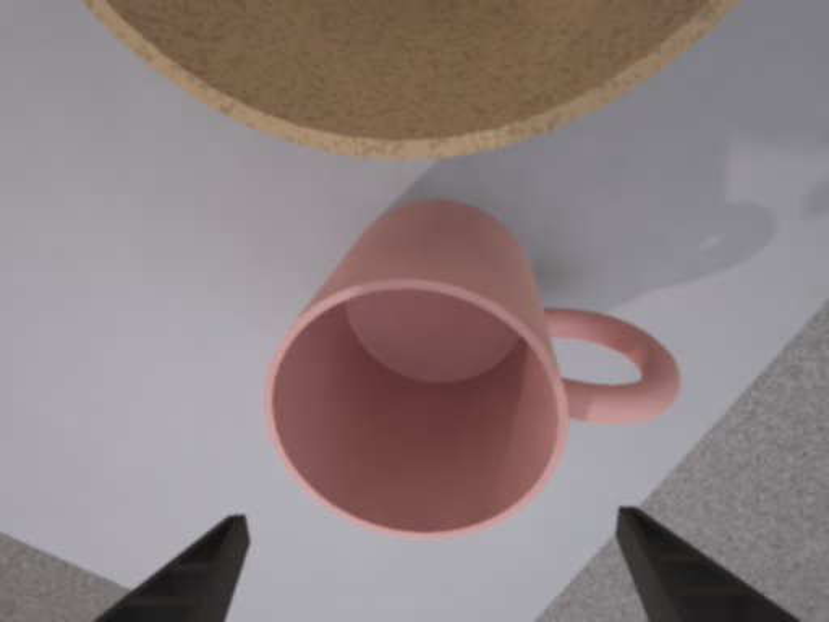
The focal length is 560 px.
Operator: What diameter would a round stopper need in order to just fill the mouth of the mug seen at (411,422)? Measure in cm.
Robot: 6.8
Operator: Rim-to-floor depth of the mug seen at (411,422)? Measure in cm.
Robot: 7.7
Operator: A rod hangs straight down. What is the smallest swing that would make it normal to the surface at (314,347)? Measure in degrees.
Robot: 90
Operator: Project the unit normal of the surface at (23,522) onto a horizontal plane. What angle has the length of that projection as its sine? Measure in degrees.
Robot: 0
